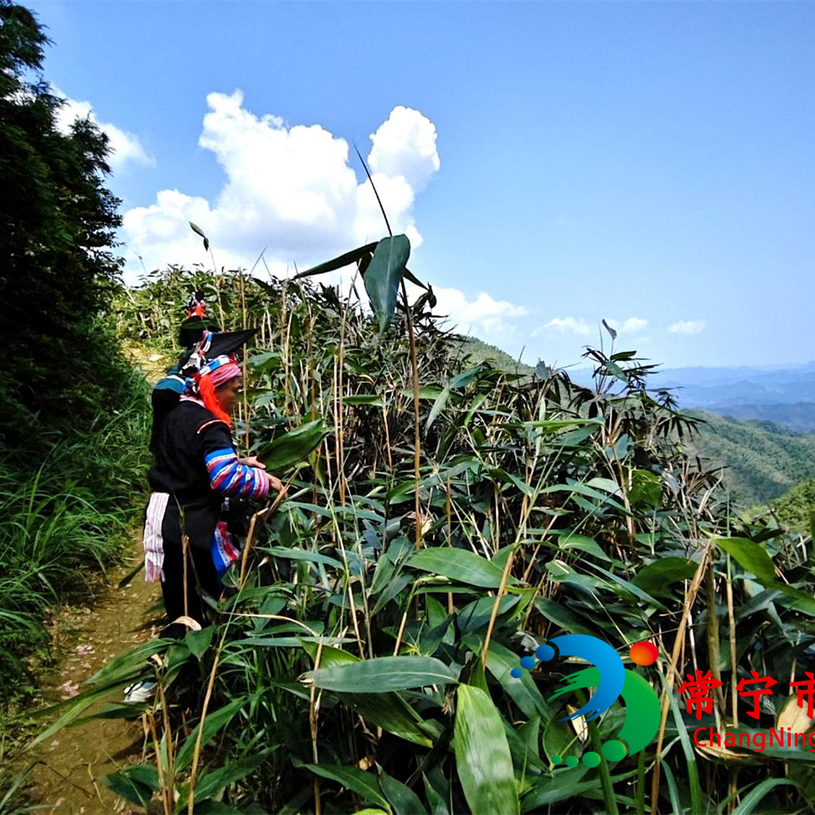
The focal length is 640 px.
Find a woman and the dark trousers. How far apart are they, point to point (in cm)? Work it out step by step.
Woman: pixel (200, 481), depth ≈ 290.3 cm
Dark trousers: pixel (196, 567), depth ≈ 289.8 cm
Offset across the image ≈ 38.9 cm
Depth offset = 290.3 − 289.8 = 0.5 cm
Distance = √(offset across the image² + depth offset²) = √(38.9² + 0.5²) = 38.9 cm
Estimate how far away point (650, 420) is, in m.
3.146
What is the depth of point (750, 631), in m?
1.853
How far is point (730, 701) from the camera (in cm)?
175.5
